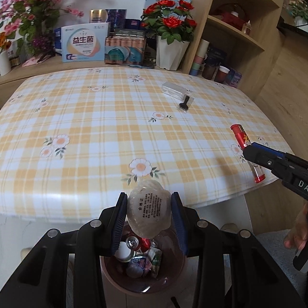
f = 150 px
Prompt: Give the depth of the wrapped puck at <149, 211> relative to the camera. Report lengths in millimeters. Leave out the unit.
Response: 115

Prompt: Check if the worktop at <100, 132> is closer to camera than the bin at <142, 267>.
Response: yes

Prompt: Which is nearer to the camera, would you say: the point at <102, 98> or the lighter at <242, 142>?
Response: lighter at <242, 142>

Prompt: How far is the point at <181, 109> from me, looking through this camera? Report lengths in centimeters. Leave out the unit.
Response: 41.0

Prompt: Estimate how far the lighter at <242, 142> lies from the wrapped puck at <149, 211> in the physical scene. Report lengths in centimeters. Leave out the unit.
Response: 14.5

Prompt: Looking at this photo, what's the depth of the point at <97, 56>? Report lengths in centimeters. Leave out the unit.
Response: 64.5

